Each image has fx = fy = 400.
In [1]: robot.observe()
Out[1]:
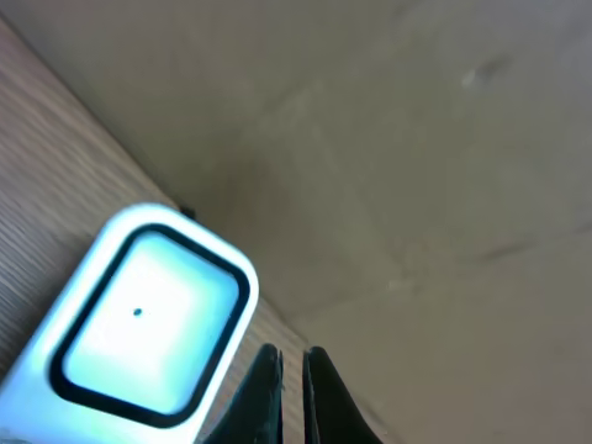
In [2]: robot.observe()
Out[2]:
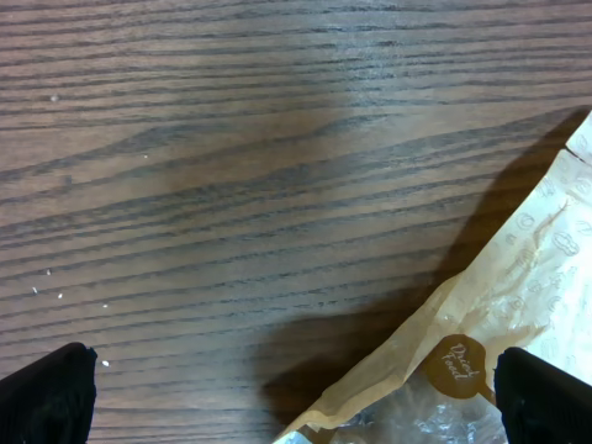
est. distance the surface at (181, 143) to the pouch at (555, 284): 14.3 cm
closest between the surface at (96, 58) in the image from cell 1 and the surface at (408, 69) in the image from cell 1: The surface at (408, 69) in the image from cell 1
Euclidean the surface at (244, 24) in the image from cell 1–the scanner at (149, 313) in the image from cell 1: 15.9 cm
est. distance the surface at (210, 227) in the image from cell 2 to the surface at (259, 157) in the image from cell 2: 3.5 cm
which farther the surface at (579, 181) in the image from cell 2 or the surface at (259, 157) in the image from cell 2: The surface at (259, 157) in the image from cell 2
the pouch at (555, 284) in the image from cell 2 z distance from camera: 13.3 cm
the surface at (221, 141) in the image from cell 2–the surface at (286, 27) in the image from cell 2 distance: 4.8 cm
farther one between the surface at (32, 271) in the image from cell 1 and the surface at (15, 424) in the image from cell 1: The surface at (32, 271) in the image from cell 1
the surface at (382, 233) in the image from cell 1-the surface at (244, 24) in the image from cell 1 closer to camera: The surface at (244, 24) in the image from cell 1
